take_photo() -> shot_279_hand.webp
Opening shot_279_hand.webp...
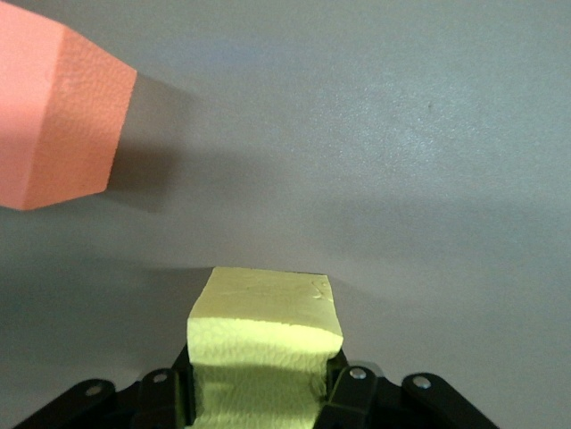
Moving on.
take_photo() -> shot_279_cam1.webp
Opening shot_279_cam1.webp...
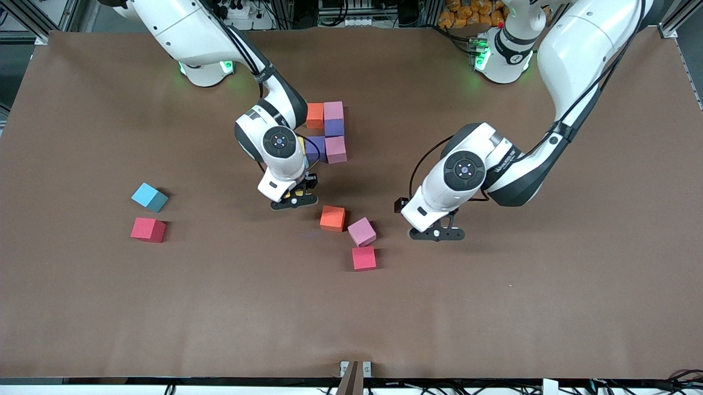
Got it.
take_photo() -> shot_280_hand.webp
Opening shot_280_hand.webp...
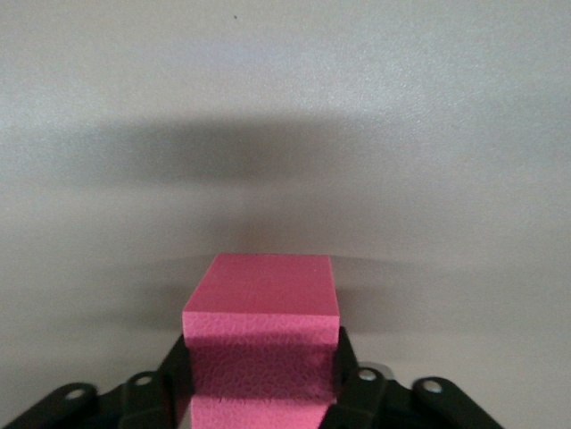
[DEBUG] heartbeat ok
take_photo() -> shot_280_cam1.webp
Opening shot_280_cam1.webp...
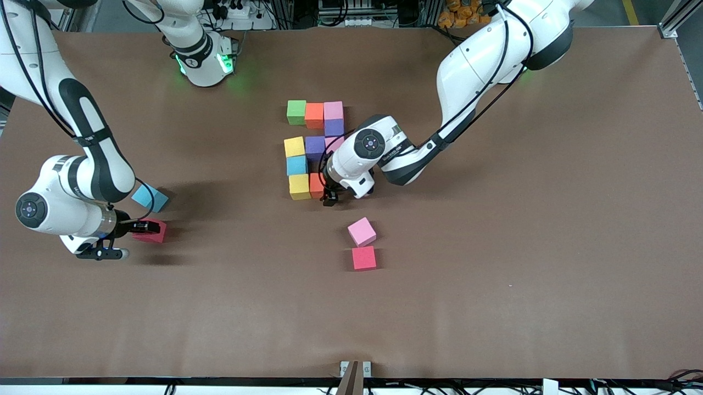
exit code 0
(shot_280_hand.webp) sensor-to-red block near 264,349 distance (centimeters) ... 13.4
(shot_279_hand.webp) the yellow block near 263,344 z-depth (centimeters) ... 11.9
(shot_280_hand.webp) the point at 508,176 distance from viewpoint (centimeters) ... 16.5
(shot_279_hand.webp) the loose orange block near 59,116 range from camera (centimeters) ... 11.3
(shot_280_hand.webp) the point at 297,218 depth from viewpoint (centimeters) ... 17.6
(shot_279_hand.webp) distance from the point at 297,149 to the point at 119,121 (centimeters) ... 8.5
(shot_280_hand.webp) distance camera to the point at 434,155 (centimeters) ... 16.5
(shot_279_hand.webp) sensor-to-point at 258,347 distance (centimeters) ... 11.9
